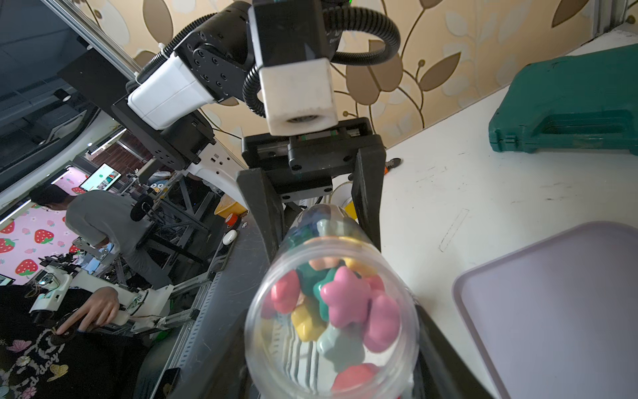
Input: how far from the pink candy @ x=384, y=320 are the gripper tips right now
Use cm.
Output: ~3.2 cm
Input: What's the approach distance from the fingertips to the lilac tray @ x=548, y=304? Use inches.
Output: ~5.0 in
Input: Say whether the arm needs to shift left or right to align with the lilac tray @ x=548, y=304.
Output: right
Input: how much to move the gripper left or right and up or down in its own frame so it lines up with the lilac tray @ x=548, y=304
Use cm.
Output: right: 27.1 cm, down: 14.4 cm
